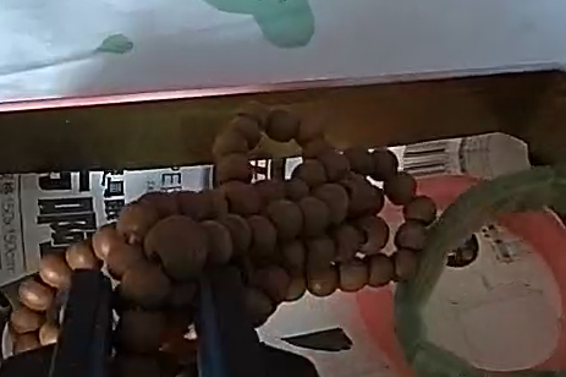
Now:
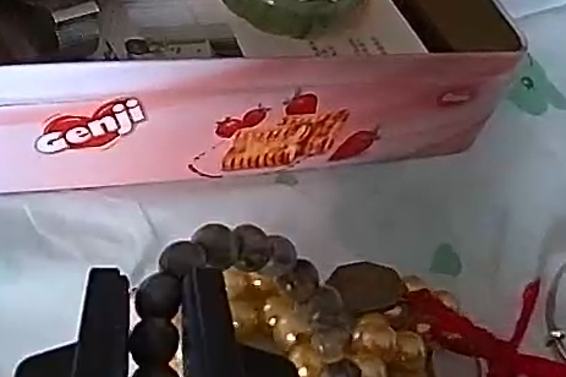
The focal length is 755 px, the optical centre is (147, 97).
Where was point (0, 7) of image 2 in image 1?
out of view
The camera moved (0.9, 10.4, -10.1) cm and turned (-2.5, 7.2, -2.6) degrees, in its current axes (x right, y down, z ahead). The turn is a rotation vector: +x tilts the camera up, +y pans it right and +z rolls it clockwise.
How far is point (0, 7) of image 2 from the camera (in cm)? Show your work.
Same point in image 1: out of view, so can't triangulate
Depth by eye ≈ 25.3 cm
